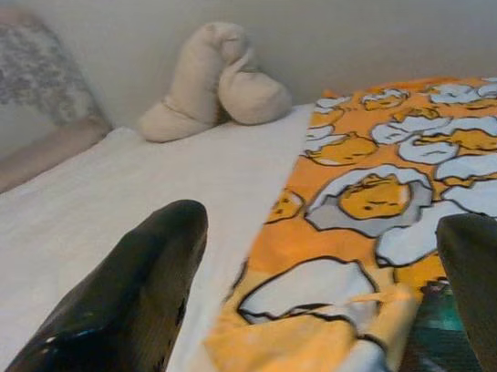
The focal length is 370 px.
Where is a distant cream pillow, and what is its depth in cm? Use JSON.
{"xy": [214, 78], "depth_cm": 106.1}
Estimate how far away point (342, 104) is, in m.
1.025
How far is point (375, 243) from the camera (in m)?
0.440
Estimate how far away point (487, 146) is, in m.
0.624
